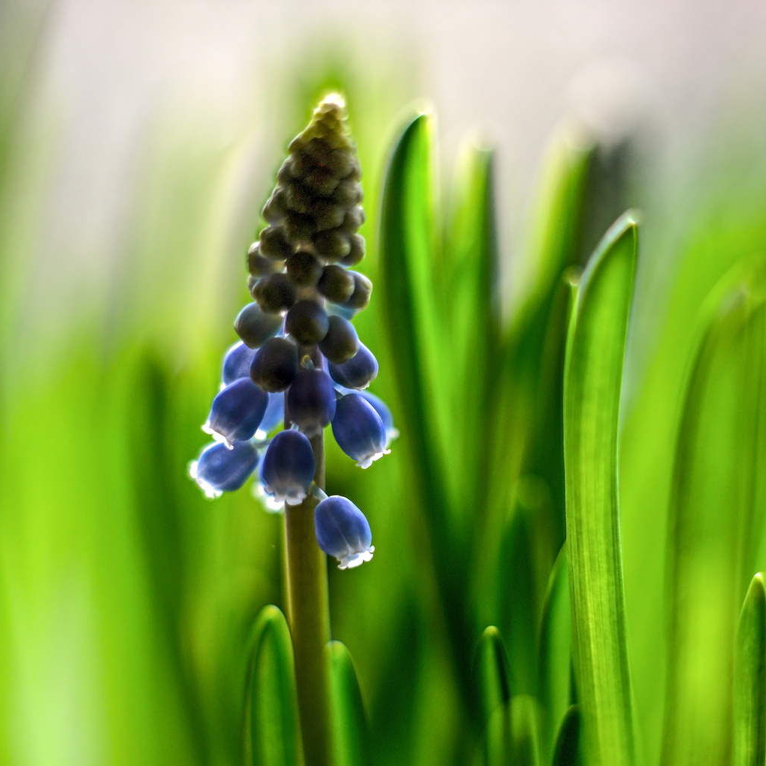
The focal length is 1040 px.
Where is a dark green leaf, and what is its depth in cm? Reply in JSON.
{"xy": [556, 644], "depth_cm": 8.7}
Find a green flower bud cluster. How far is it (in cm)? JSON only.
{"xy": [314, 237], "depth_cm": 7.1}
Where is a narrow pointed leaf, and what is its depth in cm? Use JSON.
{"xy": [423, 361], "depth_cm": 9.0}
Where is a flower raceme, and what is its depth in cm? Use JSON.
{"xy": [303, 343], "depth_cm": 7.1}
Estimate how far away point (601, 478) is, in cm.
6.5
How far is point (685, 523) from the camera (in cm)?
8.2
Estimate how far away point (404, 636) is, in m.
0.101
